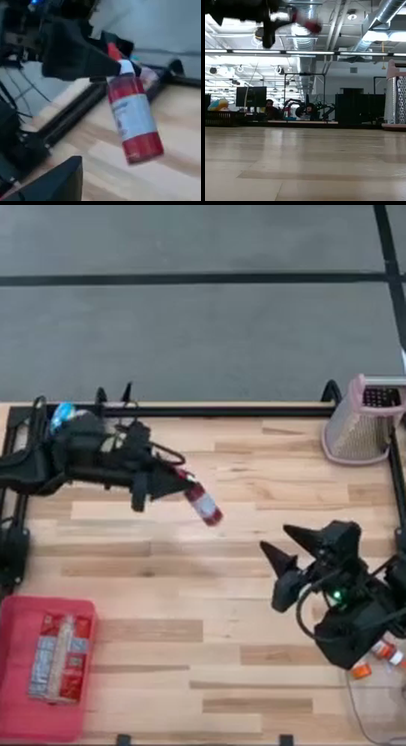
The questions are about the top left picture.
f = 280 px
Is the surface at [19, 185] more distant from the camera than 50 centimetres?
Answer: yes
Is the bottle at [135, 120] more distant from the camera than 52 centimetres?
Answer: no
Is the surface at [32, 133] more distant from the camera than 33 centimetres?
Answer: yes
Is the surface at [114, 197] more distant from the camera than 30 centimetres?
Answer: yes
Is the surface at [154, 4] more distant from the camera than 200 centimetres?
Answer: yes
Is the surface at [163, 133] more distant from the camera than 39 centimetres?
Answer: yes
